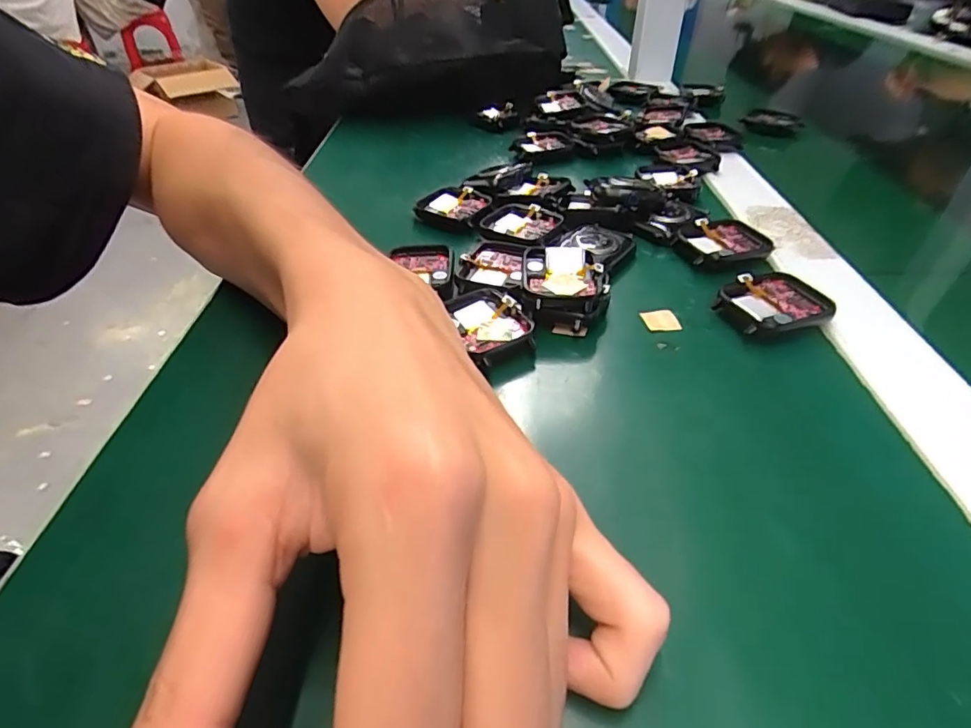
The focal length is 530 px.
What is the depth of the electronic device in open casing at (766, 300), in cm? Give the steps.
Endpoints: (711, 308), (833, 302)
Physical span ≈ 5.7 cm
Span in the image = √((833 - 711)² + (308 - 302)²) = 122 px
Depth = focal length × physical span / span in the image = 530 × 5.7 / 122 = 24.8 cm
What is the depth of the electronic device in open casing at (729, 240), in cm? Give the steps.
Endpoints: (672, 242), (774, 247)
Physical span ≈ 5.5 cm
Span in the image = √((774 - 672)² + (247 - 242)²) = 102 px
Depth = focal length × physical span / span in the image = 530 × 5.5 / 102 = 28.6 cm
